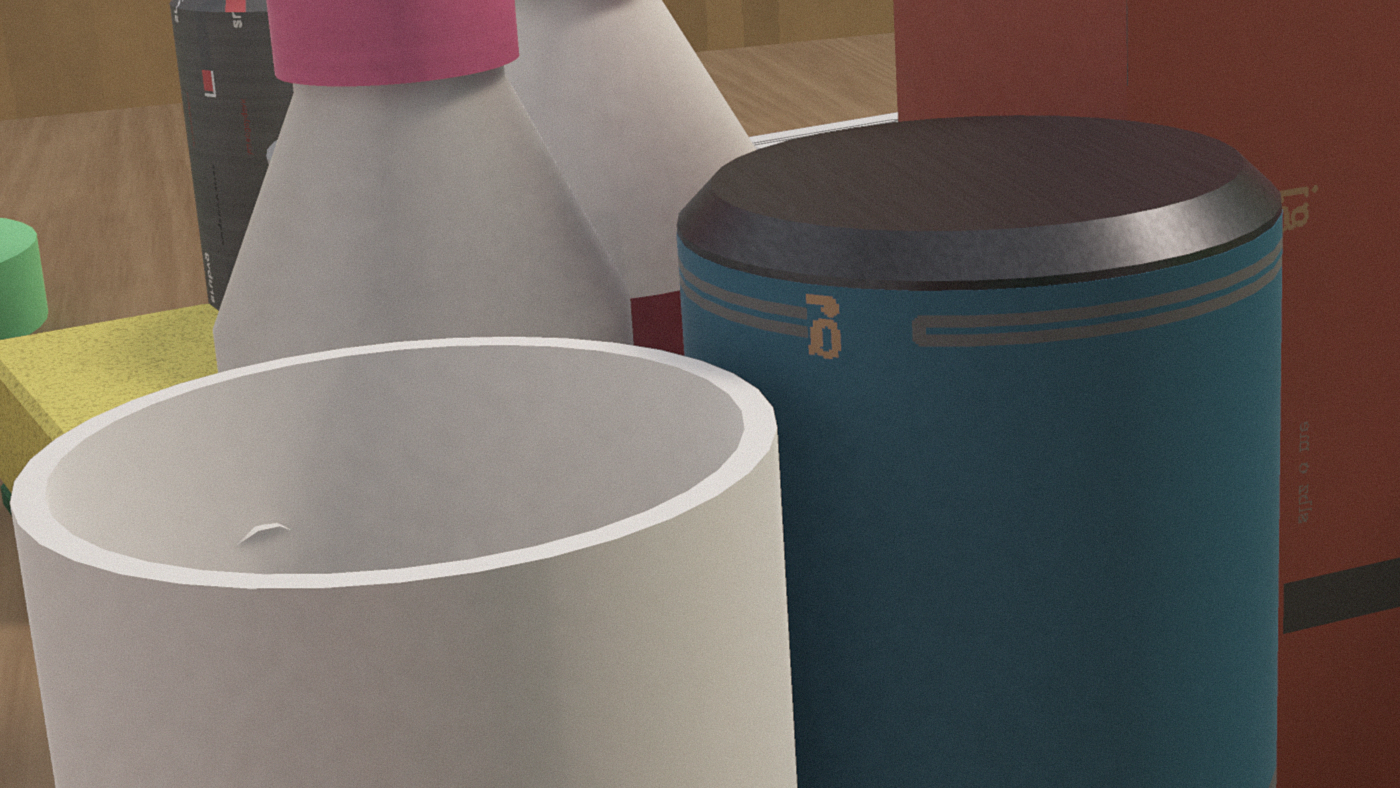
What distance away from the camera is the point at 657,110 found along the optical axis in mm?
361

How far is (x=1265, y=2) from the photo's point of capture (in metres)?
0.29

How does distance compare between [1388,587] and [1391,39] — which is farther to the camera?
[1388,587]

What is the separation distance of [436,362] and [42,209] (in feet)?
2.10

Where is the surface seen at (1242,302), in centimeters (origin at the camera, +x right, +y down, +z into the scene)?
(5.6, -0.9, 24.2)

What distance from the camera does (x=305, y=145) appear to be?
0.28 metres

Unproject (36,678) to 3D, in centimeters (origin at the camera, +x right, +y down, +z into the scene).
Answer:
(-12.6, 5.4, 44.9)

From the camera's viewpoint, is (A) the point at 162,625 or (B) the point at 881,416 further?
(B) the point at 881,416

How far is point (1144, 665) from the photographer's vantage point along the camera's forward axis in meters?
0.24

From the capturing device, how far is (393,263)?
0.28 meters

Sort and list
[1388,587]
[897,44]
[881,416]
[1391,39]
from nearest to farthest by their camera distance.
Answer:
[881,416] < [1391,39] < [1388,587] < [897,44]

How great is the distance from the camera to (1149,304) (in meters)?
0.23

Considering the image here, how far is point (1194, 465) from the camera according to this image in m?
0.24

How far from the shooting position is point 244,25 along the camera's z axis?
0.57 metres

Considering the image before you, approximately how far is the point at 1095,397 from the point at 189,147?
1.326ft

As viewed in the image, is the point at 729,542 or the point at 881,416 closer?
the point at 729,542

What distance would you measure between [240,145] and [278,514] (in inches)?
13.25

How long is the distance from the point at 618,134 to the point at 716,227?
111mm

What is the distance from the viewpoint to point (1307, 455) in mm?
312

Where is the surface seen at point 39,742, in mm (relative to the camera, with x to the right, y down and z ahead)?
(-118, 62, 422)

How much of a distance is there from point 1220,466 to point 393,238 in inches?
3.90

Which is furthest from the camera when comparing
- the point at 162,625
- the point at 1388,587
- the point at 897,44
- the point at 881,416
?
the point at 897,44

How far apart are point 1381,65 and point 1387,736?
9.5 centimetres
